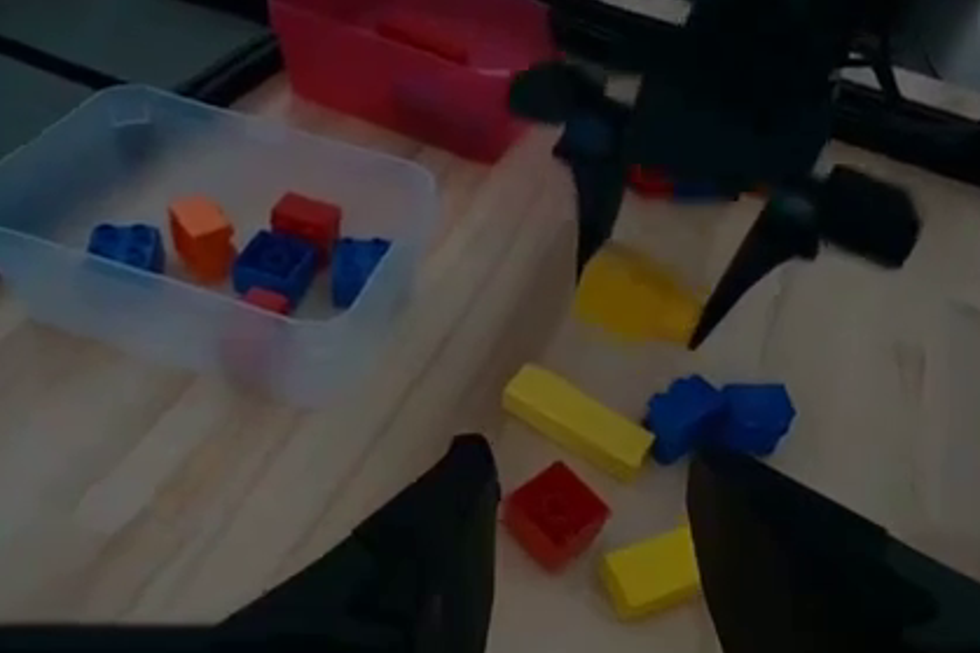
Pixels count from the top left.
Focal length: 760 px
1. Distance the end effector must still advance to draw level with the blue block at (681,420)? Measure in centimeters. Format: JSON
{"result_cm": 22.0}
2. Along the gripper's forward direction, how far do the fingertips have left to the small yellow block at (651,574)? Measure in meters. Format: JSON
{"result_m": 0.163}
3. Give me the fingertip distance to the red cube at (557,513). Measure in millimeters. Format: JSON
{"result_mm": 210}
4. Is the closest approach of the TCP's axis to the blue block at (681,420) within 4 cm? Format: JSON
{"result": false}
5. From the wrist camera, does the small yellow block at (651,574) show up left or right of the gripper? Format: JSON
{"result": "right"}
